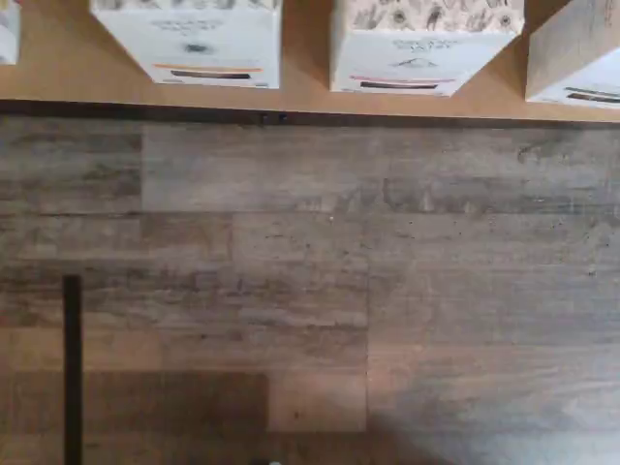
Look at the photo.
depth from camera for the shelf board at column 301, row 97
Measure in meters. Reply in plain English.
The distance between the lens and the shelf board at column 301, row 97 is 0.573 meters.
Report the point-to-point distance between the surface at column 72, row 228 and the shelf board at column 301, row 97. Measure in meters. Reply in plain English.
The distance separating the surface at column 72, row 228 and the shelf board at column 301, row 97 is roughly 0.285 meters.
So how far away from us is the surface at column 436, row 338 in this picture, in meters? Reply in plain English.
The estimated depth of the surface at column 436, row 338 from the camera is 0.644 meters.
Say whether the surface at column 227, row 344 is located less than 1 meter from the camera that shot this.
yes
